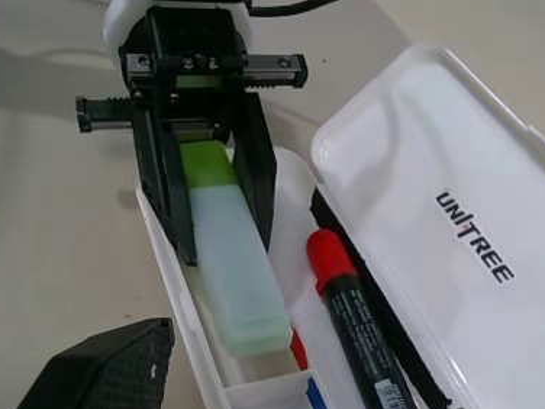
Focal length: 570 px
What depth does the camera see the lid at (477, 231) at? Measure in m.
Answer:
0.246m.
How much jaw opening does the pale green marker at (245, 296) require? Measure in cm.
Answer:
About 2.6cm across.
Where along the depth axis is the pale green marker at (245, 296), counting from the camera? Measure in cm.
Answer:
22.4cm or so.
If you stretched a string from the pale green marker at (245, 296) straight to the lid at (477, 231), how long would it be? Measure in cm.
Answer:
About 10.3cm apart.
